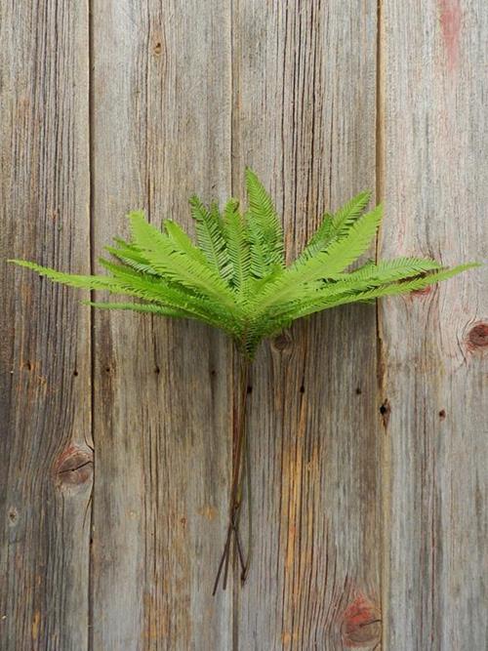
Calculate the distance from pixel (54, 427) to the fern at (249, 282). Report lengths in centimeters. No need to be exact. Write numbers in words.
Thirty-two centimetres.
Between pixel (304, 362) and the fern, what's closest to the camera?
The fern.
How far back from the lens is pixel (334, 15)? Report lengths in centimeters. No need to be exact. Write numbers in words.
One hundred four centimetres.
